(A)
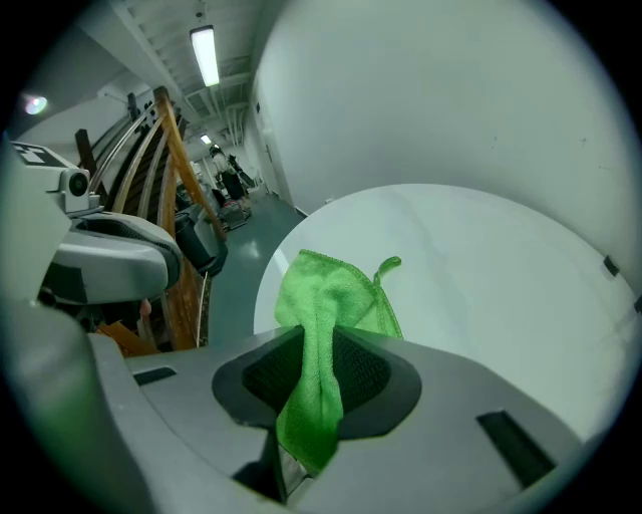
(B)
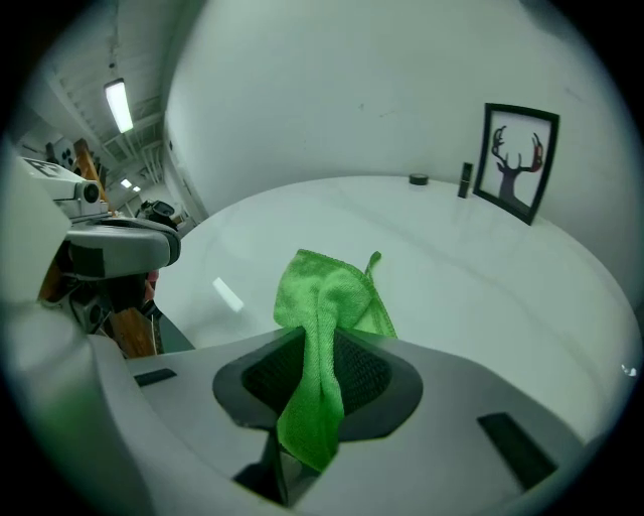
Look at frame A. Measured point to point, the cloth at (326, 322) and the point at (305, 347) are 25 millimeters apart.
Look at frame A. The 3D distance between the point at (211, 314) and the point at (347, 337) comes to 1462 millimeters.
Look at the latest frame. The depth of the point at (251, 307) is 159 millimeters.
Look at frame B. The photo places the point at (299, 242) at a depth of 232 millimeters.
